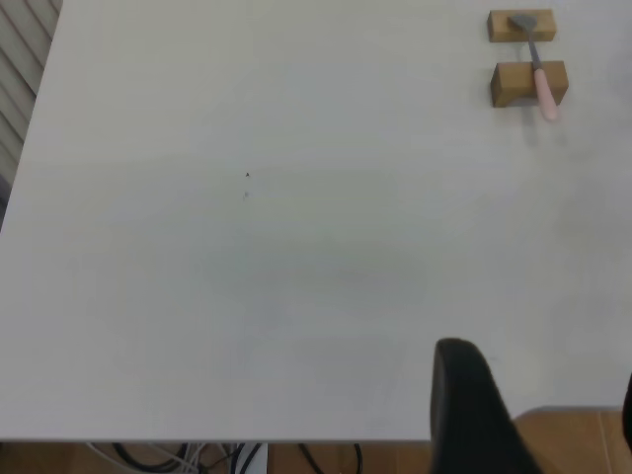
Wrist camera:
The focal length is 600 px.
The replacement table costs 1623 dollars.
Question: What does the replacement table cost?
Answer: 1623 dollars.

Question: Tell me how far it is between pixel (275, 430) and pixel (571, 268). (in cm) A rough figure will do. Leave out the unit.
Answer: 28

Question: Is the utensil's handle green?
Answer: No, it's pink.

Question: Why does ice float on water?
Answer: Ice is less dense than liquid water.

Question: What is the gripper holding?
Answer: Nothing.

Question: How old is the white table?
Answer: Can't tell from the photo.

